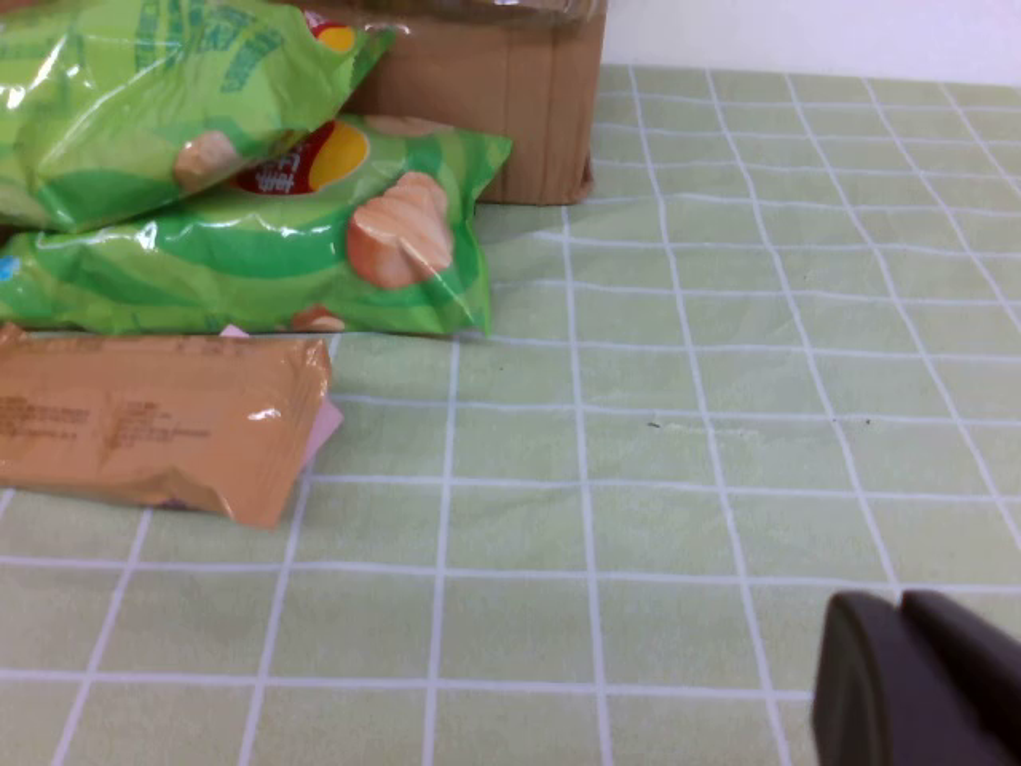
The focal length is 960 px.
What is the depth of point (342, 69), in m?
0.371
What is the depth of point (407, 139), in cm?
39.9
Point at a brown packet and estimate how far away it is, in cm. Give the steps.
Position in the image: (152, 422)
Edges: (160, 503), (165, 337)
Apparent size = sqrt((165 - 160)^2 + (503 - 337)^2) = 166 px
Actual size: about 5.4 cm
Distance from the camera = focal length * actual size / apparent size = 960 * 5.4 / 166 = 31.2 cm
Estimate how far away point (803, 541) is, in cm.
32.2
